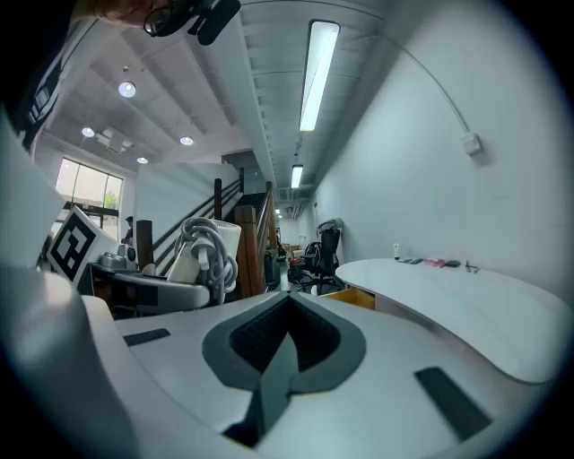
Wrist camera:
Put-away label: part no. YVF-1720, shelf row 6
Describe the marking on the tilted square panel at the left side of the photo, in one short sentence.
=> It has a blocky black-and-white pattern, like a printed tracking marker.
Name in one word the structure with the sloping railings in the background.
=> Staircase
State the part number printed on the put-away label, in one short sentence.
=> The part number is YVF-1720.
Between the spot located at (204, 256) and point (213, 252), what's the distance?
=> Approx. 1.6 centimetres
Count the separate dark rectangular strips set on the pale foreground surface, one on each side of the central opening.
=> Two strips
